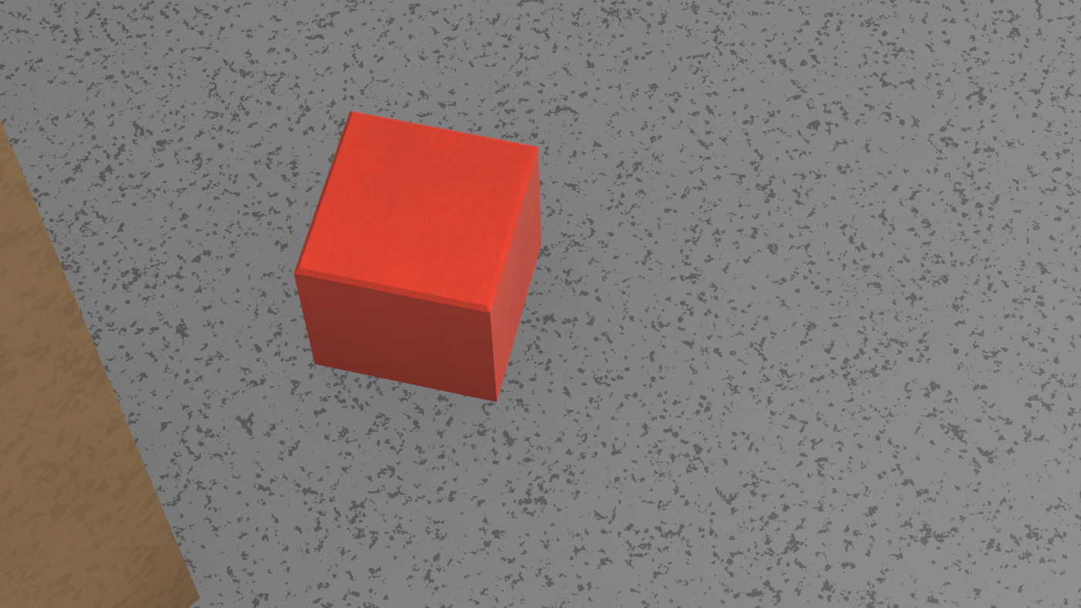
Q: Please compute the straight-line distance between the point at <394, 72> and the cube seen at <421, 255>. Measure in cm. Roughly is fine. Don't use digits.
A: Seven centimetres
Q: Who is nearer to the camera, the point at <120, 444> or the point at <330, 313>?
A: The point at <120, 444>
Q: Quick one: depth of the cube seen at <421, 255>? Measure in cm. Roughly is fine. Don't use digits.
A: Thirty-four centimetres
